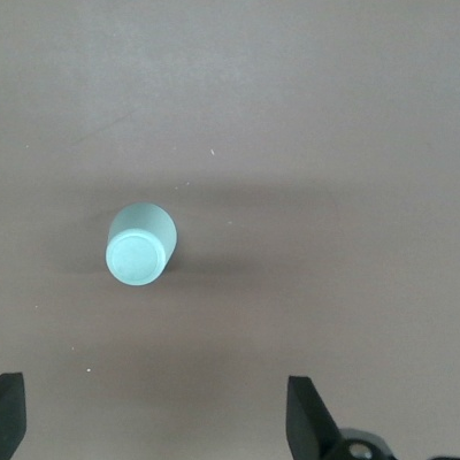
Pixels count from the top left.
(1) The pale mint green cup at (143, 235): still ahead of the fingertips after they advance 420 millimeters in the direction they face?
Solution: no
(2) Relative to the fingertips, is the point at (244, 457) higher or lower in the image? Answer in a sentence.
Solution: In the image, the point at (244, 457) appears lower than the fingertips.
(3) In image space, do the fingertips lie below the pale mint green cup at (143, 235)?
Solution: Yes.
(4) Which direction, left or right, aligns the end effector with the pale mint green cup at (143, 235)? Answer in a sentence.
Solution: To bring the tool in line with the pale mint green cup at (143, 235), nudge it left.
